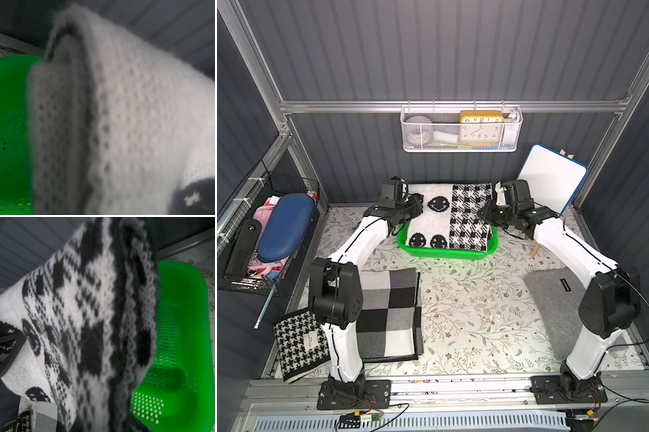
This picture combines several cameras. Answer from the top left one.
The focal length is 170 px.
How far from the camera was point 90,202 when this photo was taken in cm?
4.8

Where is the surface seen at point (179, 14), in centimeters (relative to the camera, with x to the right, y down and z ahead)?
(12.0, -14.5, 29.3)

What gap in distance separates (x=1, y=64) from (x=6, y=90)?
37 millimetres

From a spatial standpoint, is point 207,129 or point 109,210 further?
point 207,129

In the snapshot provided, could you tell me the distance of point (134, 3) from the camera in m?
0.266

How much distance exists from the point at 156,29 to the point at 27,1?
8.67 inches

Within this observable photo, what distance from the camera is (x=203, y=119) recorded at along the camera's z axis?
8.5 centimetres

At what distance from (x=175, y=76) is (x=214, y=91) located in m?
0.041

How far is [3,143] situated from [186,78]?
0.253 meters

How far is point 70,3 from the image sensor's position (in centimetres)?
26.0

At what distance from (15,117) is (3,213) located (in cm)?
12.1

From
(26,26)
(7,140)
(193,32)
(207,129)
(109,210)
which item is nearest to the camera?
(109,210)

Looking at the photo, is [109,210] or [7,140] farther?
[7,140]

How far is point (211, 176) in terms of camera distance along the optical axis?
102mm

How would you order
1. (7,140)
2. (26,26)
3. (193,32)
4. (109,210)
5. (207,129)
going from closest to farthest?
(109,210), (207,129), (7,140), (26,26), (193,32)

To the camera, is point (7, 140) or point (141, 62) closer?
point (141, 62)

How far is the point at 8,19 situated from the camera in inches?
10.96

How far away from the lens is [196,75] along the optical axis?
3.31 inches

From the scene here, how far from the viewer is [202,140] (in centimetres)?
8.8

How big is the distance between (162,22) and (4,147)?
31.8 centimetres

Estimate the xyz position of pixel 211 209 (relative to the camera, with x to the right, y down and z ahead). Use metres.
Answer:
(0.063, 0.058, 0.107)

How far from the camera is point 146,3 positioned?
26.7 centimetres

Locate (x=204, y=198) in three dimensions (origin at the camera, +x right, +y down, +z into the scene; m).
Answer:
(0.056, 0.050, 0.103)
